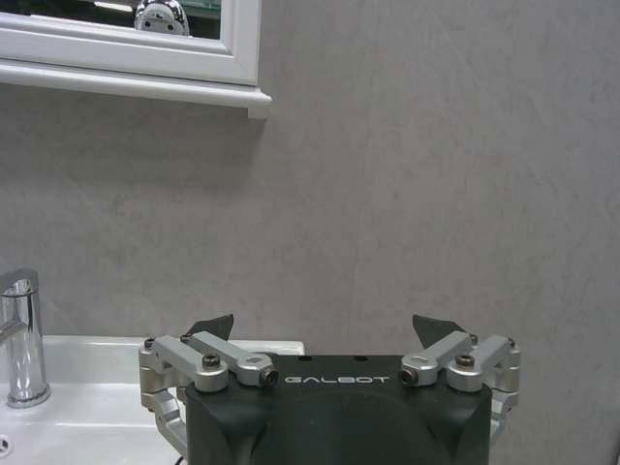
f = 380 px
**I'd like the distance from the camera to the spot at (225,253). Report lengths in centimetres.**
Roughly 61.2 centimetres.

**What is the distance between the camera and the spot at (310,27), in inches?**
22.6 inches or so.

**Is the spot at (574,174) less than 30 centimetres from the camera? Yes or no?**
No

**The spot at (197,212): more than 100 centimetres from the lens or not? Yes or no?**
No

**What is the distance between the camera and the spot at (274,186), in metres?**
I'd say 0.606 metres.

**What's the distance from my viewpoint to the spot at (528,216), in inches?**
26.7 inches.

